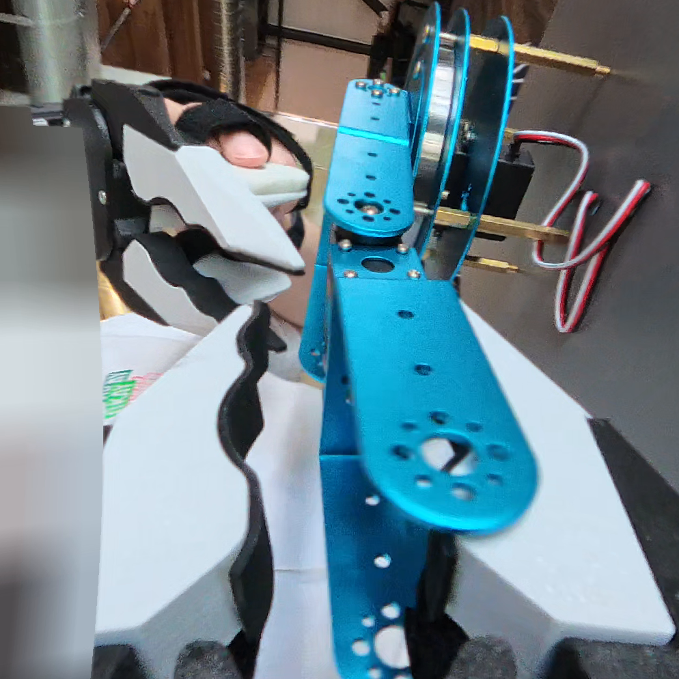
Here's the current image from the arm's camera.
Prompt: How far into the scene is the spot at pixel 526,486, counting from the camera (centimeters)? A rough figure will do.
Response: It's roughly 8 cm from the lens.

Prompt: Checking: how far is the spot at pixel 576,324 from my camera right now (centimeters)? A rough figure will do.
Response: Maybe 21 cm.

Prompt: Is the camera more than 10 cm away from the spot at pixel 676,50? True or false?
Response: True.

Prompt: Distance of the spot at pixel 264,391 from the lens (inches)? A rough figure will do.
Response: The camera is 17 in from the spot at pixel 264,391.

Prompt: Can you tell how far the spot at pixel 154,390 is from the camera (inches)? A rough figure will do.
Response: About 4 in.

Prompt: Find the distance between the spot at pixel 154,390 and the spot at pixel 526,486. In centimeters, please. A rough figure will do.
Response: Roughly 7 cm.

